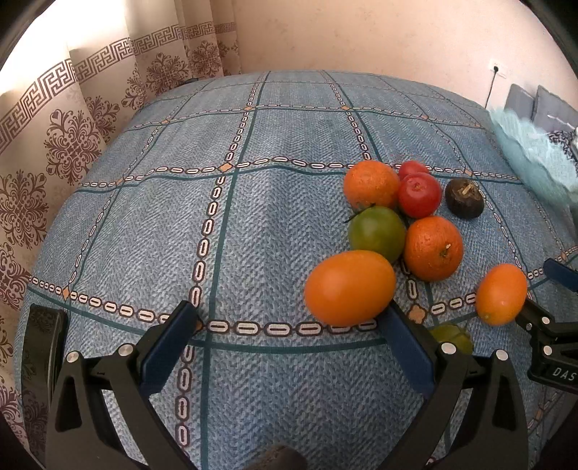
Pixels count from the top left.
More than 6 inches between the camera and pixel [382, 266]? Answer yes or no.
No.
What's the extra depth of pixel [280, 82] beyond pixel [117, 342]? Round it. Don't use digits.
Nine inches.
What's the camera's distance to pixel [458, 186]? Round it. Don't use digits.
Five inches.
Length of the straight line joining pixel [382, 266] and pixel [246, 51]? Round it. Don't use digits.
Forty-seven inches.
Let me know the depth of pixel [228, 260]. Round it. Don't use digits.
Five inches.
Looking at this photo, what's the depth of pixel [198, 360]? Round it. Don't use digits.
Four inches.
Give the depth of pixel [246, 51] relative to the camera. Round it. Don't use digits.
Thirty-one inches.
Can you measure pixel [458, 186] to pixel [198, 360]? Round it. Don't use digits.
Eight inches.
